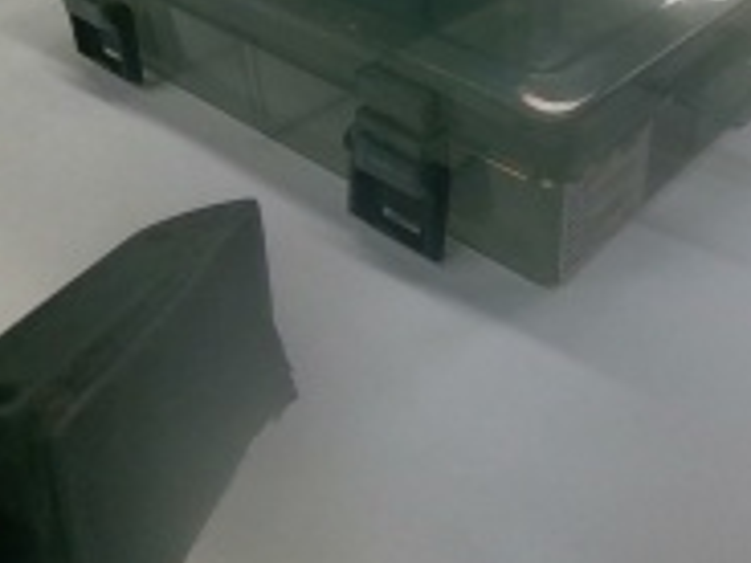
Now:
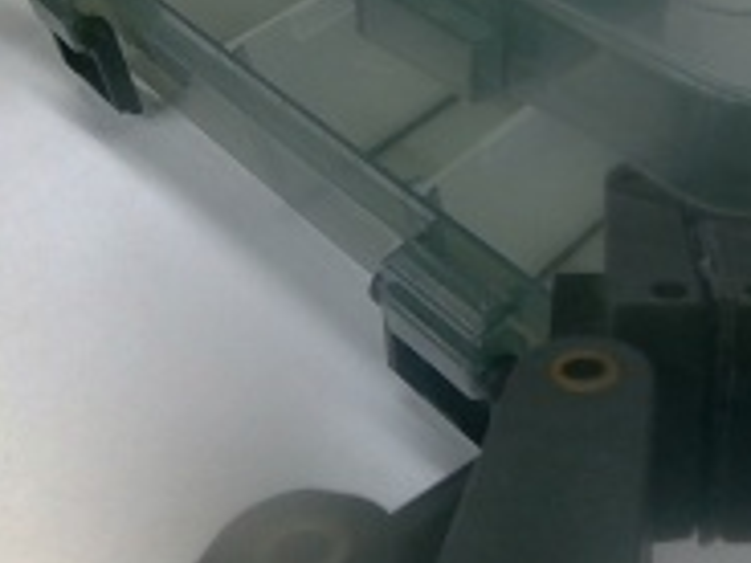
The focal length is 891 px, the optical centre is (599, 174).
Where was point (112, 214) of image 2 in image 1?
[124, 145]
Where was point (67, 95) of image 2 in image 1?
[80, 77]
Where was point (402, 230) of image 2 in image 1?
[367, 101]
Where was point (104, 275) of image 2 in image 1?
[123, 179]
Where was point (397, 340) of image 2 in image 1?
[361, 179]
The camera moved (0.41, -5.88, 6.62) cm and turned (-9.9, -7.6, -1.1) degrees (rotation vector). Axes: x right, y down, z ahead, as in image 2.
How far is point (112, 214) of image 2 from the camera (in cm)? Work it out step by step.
In image 1: (124, 145)
Lens distortion: small
Without the rotation = (124, 145) rotated by (9.9, 7.6, 1.1) degrees = (261, -13)
Parallax in y = -13 - 214 = -227 px
Pixels from centre = -13 - 174 = -187 px
Depth = (focal length * move down - pixels from centre * move ahead) / parallax = (891 * (-5.88) - (-187) * 6.62) / (-227) = (-5239.08 - (-1237.94)) / (-227) = -4001.14 / (-227) = 17.6 cm
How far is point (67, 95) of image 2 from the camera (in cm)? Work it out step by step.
In image 1: (80, 77)
Lens distortion: small
Without the rotation = (80, 77) rotated by (9.9, 7.6, 1.1) degrees = (217, -80)
Parallax in y = -80 - 95 = -175 px
Pixels from centre = -80 - 174 = -254 px
Depth = (focal length * move down - pixels from centre * move ahead) / parallax = (891 * (-5.88) - (-254) * 6.62) / (-175) = (-5239.08 - (-1681.48)) / (-175) = -3557.6 / (-175) = 20.3 cm
